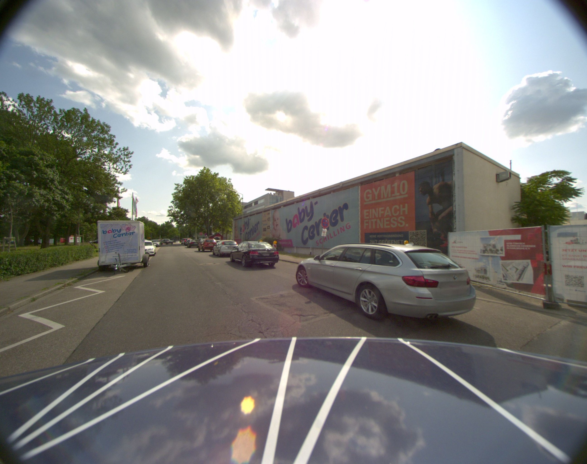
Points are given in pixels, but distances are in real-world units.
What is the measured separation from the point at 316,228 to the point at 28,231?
169 ft

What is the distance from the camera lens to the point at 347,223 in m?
20.3

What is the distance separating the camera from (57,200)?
20.2m

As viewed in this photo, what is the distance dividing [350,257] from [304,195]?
72.6 feet

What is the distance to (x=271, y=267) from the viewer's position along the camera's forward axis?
1207cm

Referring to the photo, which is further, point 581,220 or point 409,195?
point 581,220

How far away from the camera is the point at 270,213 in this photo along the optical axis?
35.5 metres

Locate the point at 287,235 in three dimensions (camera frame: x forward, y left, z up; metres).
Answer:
(28.58, 1.01, -0.16)

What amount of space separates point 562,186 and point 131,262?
31533 millimetres

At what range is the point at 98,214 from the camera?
40417mm

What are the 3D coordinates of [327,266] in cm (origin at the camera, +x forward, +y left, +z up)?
(550, -87, -86)

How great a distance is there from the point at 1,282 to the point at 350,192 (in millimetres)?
21295

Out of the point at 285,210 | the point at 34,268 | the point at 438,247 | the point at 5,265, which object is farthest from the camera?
the point at 285,210

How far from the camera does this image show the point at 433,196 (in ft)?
45.1

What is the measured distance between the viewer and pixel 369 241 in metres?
18.1

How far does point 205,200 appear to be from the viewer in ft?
178

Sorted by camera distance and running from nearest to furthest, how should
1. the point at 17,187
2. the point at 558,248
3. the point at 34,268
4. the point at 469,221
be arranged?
the point at 558,248 → the point at 34,268 → the point at 469,221 → the point at 17,187

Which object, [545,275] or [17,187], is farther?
[17,187]

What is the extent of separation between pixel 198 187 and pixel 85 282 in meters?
50.8

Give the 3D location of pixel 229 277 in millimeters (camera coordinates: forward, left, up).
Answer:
(8926, 2815, -1877)

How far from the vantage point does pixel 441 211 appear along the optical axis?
13.4 meters

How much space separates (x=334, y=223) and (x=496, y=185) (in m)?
12.6

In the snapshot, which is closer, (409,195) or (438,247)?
(438,247)
